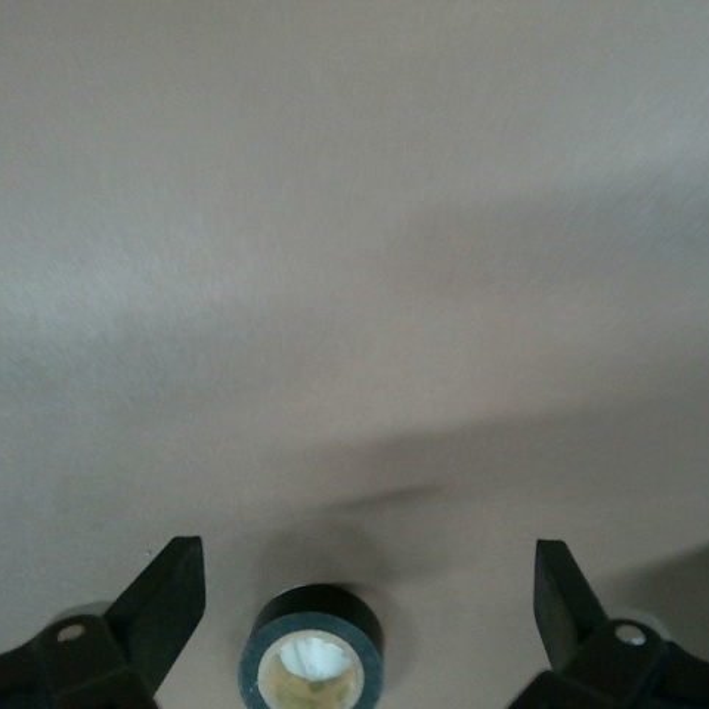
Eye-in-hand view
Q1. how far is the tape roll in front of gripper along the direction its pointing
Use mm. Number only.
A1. 45

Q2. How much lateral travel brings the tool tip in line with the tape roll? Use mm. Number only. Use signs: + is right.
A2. -24

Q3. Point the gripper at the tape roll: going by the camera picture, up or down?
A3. down

